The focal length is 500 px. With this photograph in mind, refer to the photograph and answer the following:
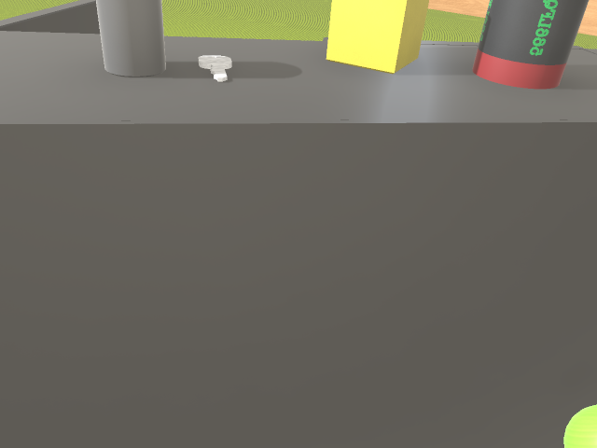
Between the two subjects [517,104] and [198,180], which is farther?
[517,104]

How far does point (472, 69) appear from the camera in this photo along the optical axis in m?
0.347

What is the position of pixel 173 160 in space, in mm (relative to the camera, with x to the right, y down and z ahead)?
(-58, -30, 233)

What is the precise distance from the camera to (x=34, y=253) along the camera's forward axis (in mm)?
244

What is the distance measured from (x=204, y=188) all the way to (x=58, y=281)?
9.1 centimetres

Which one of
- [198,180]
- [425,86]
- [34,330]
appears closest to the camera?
[198,180]

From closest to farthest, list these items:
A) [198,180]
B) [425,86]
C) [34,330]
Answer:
[198,180] → [34,330] → [425,86]

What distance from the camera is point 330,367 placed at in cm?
33.3

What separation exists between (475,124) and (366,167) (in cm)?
6.0

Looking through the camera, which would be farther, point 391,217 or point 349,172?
point 391,217

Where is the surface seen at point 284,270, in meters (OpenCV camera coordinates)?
(-0.008, 0.026, 0.281)

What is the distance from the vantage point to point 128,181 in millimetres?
234

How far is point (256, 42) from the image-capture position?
0.370 m

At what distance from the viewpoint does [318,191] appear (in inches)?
10.15

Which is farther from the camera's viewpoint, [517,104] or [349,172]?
[517,104]

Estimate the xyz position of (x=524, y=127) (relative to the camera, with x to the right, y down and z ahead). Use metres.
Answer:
(0.118, -0.051, 0.262)

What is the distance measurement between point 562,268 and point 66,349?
1.012 feet

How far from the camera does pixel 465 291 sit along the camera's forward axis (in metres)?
0.320

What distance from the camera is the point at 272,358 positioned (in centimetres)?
31.7

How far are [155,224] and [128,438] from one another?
16.8 centimetres

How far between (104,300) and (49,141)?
0.301 ft

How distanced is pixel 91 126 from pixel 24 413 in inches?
7.54

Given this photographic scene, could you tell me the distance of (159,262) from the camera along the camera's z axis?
262 millimetres
